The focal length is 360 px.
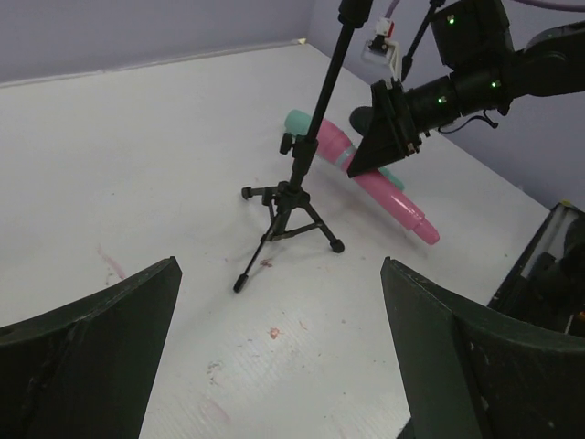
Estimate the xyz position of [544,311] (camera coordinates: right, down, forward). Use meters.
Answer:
(0.357, 0.125, 0.506)

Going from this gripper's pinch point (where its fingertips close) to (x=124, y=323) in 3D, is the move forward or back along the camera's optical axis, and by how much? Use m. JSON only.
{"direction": "back", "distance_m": 0.046}

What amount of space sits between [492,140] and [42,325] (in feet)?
2.87

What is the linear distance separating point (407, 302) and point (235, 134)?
0.54m

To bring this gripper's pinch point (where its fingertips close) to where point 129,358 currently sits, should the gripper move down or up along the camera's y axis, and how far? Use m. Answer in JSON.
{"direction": "down", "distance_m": 0.022}

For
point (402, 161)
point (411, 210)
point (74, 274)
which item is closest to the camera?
point (74, 274)

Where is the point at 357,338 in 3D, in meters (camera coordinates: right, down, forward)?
(0.073, 0.134, 0.415)

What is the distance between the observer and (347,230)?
0.53 meters

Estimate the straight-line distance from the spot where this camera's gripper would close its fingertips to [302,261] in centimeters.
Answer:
32.1

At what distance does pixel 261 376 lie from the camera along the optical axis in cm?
36.0

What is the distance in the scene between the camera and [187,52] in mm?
748

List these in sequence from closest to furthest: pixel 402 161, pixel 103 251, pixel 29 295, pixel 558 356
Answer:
1. pixel 558 356
2. pixel 29 295
3. pixel 103 251
4. pixel 402 161

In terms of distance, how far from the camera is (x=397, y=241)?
0.54 meters

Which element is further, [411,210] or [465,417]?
[411,210]

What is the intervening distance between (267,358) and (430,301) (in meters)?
0.31

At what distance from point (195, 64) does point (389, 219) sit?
504 millimetres

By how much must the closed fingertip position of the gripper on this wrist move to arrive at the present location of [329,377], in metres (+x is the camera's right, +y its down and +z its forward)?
(0.043, 0.143, 0.228)

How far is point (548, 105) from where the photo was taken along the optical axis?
2.250ft

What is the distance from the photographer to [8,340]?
0.07 m

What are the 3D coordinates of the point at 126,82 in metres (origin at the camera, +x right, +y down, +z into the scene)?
(-0.297, -0.249, 0.627)

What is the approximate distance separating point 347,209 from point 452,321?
47.7 centimetres

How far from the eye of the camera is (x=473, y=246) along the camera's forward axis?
0.58m

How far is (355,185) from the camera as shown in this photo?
602 mm

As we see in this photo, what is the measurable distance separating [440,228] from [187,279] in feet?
1.33

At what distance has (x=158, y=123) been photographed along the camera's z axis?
57.8cm

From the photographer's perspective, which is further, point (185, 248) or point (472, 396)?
point (185, 248)

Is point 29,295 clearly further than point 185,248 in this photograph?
No
